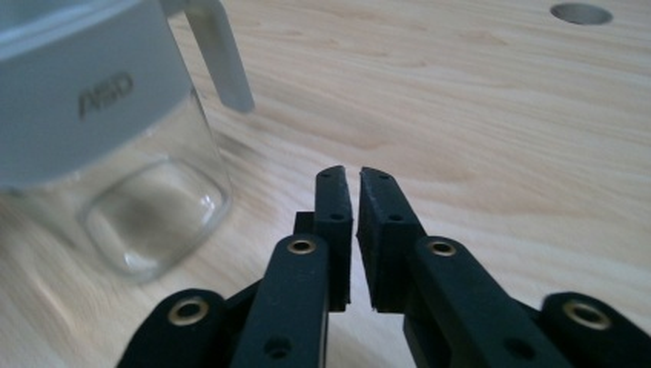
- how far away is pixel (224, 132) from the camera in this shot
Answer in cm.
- 21.9cm
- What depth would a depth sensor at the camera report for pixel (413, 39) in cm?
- 29.0cm
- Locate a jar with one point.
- (146, 207)
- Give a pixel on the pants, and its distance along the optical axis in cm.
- Pants not found
